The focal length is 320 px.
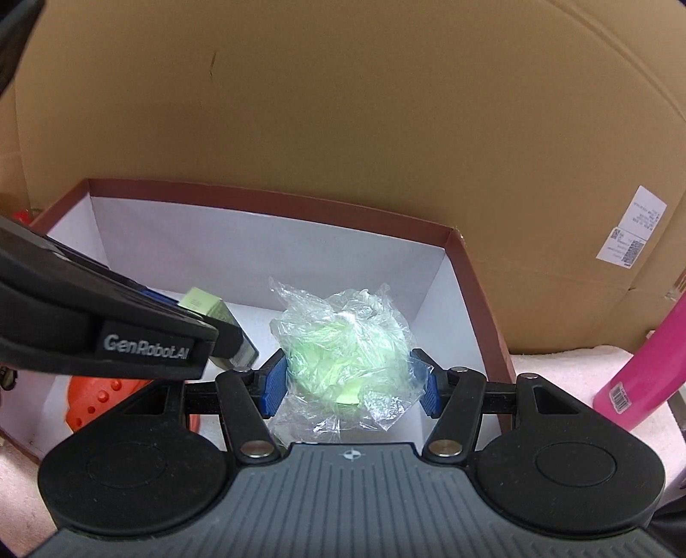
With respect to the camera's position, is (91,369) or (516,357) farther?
(516,357)

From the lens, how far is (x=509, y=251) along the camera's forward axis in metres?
0.24

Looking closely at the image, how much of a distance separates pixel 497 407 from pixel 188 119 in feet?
0.71

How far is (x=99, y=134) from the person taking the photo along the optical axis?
15.6cm

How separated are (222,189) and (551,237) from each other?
0.26 meters

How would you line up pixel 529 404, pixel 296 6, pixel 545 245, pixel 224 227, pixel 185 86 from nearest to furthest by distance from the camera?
pixel 529 404 < pixel 296 6 < pixel 185 86 < pixel 224 227 < pixel 545 245

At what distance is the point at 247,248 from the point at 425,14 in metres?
0.19

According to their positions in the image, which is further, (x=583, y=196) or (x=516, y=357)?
(x=516, y=357)

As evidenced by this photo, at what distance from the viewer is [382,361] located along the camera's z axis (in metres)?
0.13

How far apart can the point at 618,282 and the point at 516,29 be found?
30.4 cm

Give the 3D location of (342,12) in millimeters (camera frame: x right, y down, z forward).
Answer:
(-6, -146, 131)

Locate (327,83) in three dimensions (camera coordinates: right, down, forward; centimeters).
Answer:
(-1.5, -11.1, 15.9)

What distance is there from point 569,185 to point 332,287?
207mm

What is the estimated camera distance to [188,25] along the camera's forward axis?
0.405 ft

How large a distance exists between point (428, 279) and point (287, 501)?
0.20 m

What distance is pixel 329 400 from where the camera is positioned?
0.12 m

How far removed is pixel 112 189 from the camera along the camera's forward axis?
18.1 centimetres

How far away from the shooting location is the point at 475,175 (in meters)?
0.20

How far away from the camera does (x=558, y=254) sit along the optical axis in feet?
0.82

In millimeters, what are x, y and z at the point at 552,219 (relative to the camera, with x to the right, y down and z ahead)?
(164, -49, 224)

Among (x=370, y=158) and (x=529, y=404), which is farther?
(x=370, y=158)

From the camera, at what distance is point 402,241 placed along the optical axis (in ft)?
0.70

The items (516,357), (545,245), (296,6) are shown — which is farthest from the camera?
(516,357)
